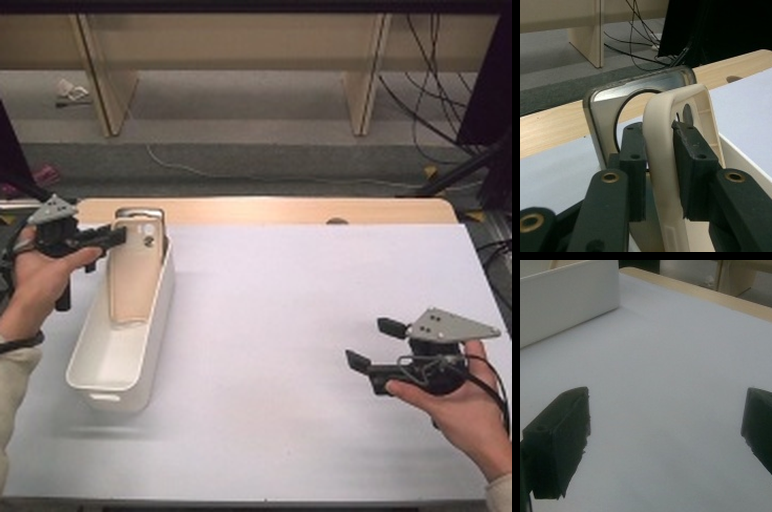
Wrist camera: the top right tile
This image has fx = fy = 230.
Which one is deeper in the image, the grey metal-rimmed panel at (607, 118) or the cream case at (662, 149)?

The grey metal-rimmed panel

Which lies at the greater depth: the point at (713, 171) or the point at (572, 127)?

The point at (572, 127)

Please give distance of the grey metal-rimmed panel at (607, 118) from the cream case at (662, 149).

4.5 centimeters

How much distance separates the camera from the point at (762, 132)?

33.4 centimeters

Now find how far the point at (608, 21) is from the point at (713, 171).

166.6 centimeters

